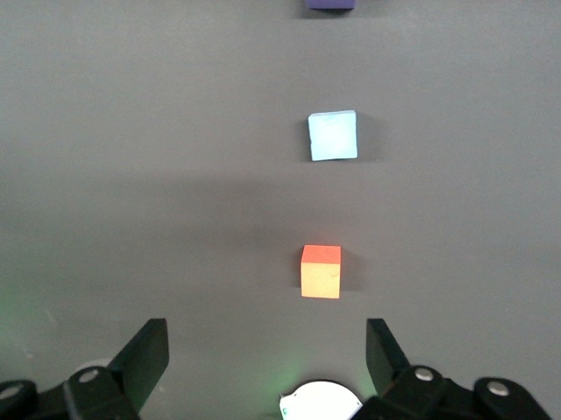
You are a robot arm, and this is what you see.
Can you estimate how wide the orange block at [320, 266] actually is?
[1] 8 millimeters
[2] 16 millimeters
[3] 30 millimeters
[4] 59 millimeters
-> 4
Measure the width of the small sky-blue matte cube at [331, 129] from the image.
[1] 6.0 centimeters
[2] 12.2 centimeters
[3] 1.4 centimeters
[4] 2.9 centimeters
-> 1
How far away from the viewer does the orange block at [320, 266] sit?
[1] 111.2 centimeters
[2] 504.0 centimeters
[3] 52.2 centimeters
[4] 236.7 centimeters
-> 3
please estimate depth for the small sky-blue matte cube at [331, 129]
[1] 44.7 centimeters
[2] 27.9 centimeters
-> 1
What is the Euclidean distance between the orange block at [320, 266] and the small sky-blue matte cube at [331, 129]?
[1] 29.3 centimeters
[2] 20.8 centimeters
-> 2
